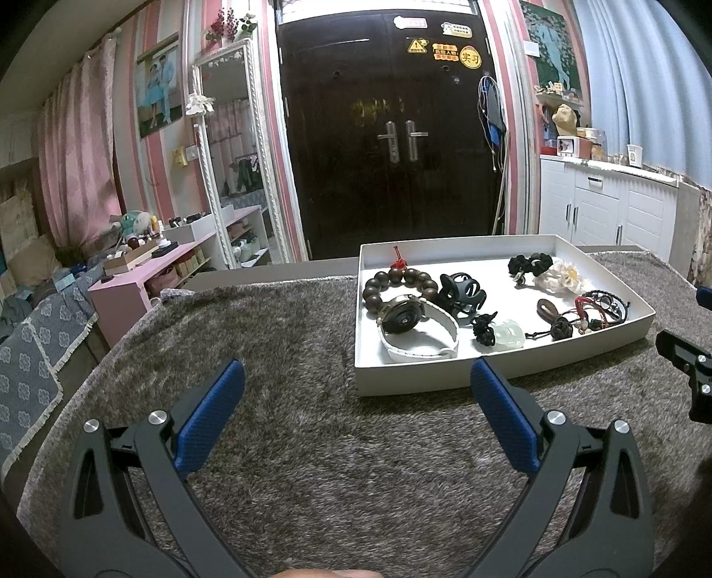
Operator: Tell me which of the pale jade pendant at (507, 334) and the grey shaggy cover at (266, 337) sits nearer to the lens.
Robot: pale jade pendant
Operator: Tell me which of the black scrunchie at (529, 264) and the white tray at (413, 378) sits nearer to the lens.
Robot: white tray
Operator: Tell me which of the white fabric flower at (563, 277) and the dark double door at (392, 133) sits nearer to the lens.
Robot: white fabric flower
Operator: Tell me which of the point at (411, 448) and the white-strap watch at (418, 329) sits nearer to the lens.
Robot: point at (411, 448)
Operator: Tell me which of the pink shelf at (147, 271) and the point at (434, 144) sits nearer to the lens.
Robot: pink shelf at (147, 271)
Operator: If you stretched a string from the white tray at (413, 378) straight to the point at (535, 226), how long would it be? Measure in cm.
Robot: 174.8
